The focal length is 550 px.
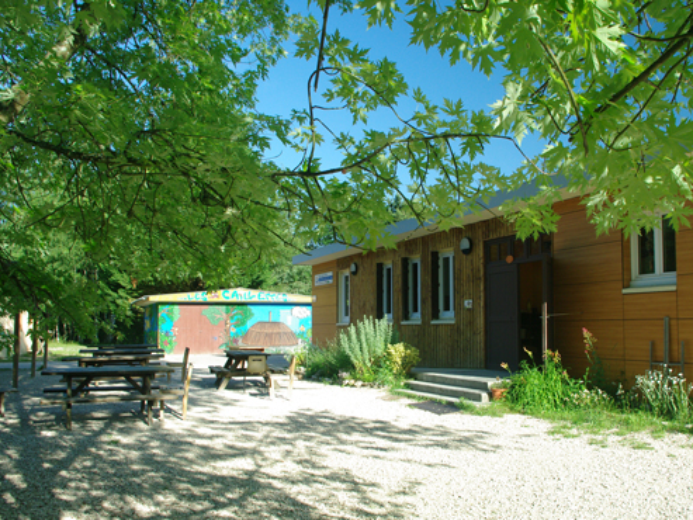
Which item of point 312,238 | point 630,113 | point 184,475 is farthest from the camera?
point 184,475

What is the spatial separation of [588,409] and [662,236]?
8.49 ft

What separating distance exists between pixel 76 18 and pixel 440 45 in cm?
240

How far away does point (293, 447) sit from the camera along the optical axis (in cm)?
568

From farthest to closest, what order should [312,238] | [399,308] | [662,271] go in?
1. [399,308]
2. [662,271]
3. [312,238]

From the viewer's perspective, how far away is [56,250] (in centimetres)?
1985

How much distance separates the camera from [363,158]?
3.39 meters

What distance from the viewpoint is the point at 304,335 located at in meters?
26.9

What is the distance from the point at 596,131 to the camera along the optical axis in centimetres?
197

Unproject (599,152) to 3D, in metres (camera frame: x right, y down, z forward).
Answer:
(0.95, -0.40, 2.03)

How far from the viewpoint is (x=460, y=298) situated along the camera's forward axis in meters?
11.1

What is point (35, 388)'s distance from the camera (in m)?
11.4

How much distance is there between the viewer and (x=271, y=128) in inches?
241

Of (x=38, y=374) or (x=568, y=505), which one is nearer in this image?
(x=568, y=505)

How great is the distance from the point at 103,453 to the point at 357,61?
4.48 metres

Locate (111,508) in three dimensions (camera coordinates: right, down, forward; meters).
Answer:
(-1.60, 1.70, 3.83)

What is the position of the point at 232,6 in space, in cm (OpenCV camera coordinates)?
(-205, -459, 1005)

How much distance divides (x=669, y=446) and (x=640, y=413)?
1.29 m

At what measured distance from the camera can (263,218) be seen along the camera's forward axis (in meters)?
4.26

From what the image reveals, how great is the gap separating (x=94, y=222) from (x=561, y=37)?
11.2 ft

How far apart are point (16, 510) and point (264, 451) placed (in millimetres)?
2242

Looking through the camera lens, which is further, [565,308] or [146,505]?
[565,308]

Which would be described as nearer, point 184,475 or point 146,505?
point 146,505
